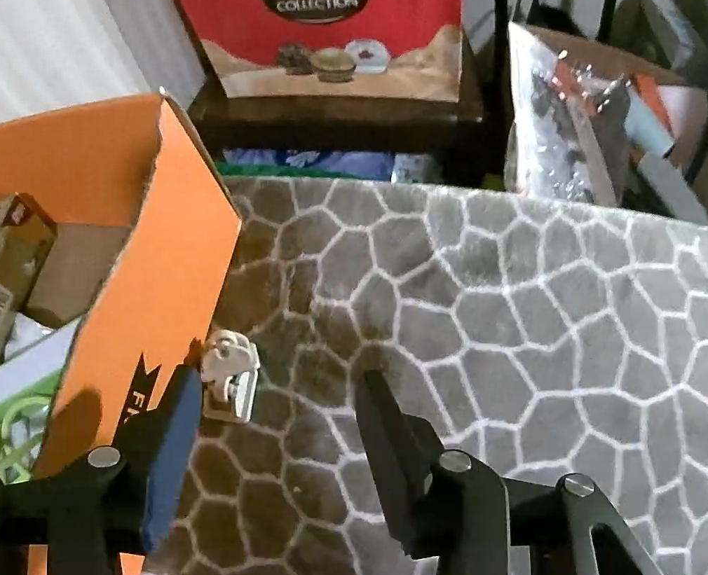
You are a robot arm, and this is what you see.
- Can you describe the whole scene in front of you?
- I see a grey surface with a white web-like pattern, with an open orange box on the left and a small pale object beside it. Behind the surface there is a red and tan package on a dark ledge, and a cluttered container with a clear plastic bag at the upper right. Two dark gripper fingers reach in from the bottom.
- Determine whether the surface at 64,505 is positioned at a distance of less than 10 cm from the camera. True or false?
- True.
- please estimate depth for the point near 322,10
In centimetres, please. Roughly is fine.
- 41 cm.
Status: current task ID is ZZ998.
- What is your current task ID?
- My current task ID is ZZ998.
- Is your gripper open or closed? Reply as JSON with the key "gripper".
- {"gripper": "open"}
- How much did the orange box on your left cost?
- I can't tell the price of the orange box from a photo.
